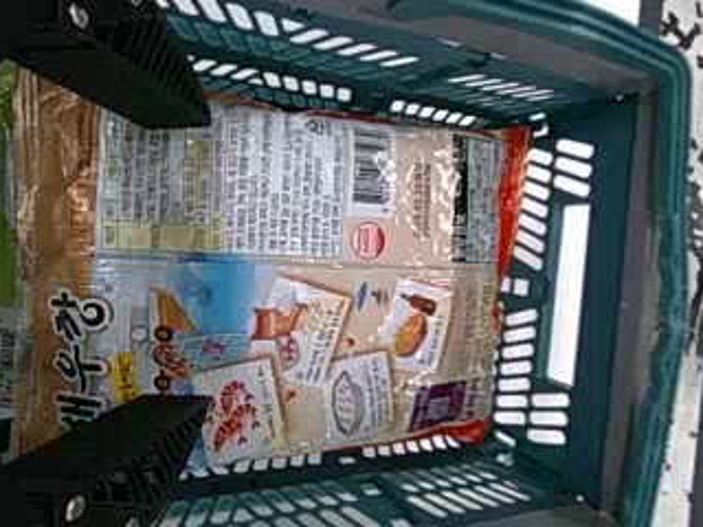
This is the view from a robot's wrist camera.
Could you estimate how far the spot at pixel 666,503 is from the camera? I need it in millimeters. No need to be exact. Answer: Approx. 1580 mm.
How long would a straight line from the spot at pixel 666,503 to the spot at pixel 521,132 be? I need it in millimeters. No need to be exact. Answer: Approx. 1907 mm.
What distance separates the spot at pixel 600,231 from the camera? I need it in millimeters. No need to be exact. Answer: Approx. 204 mm.
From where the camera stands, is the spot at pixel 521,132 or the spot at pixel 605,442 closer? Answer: The spot at pixel 605,442.
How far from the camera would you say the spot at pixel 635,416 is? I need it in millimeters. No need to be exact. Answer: Approx. 184 mm.
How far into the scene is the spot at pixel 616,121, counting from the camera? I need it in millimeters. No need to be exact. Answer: Approx. 203 mm.
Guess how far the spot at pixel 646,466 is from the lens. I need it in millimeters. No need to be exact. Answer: Approx. 182 mm.
